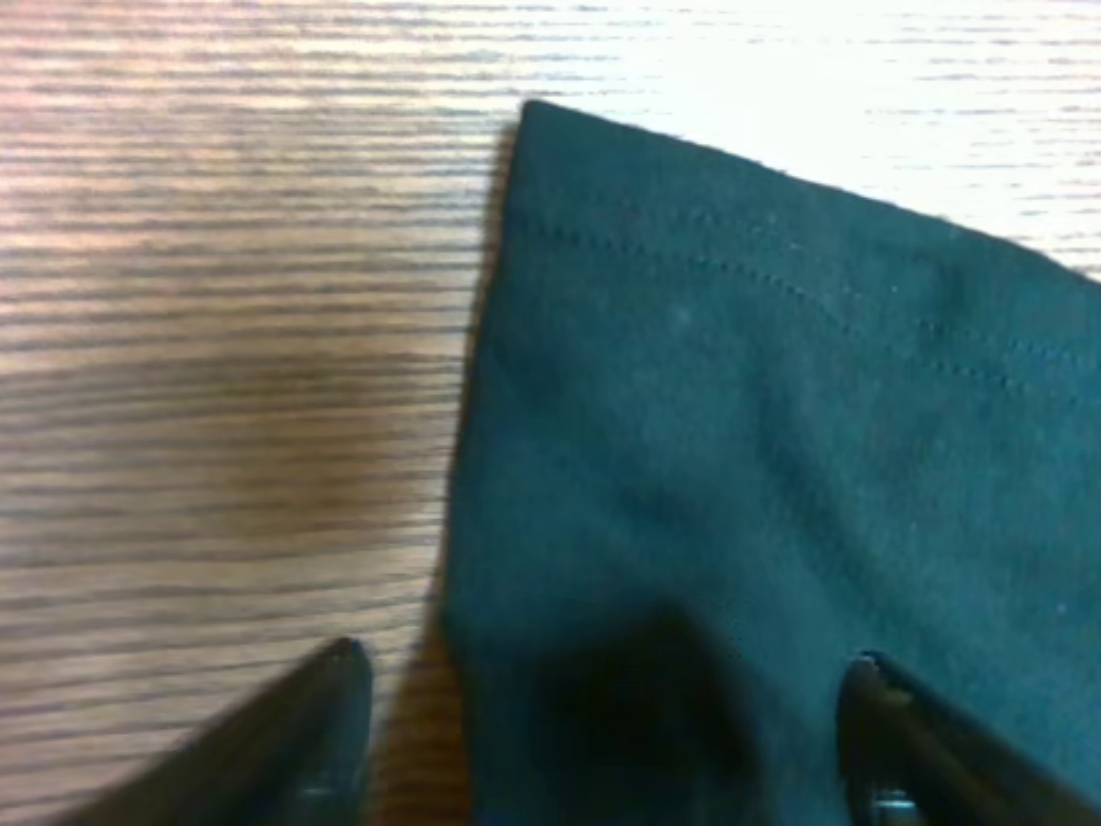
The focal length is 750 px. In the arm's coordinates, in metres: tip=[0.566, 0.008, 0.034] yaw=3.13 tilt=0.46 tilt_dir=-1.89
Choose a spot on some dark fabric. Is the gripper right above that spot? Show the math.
Dark fabric: at (845, 437)
Spot straight below the gripper: (576, 606)
Gap right in the image ≈ 0.049 m
Gap up in the image ≈ 0.030 m
Image right, in the arm's axes = (cos(yaw), sin(yaw)) = (cos(3.13), sin(3.13)) = (-1.000, 0.012)
Image up, in the arm's axes = (-sin(yaw), cos(yaw)) = (-0.012, -1.000)
Move = gap right × image right + gap up × image up = 0.049 × (-1.000, 0.012) + 0.030 × (-0.012, -1.000) = (-0.049, -0.029) m
New position = tip + move = (0.566, 0.008) + (-0.049, -0.029) = (0.517, -0.021) m
Distance to move = √((-0.049)² + (-0.029)²) = 0.057 m
Lined up (within 0.02 m)? 0.057 ≥ 0.02, so no
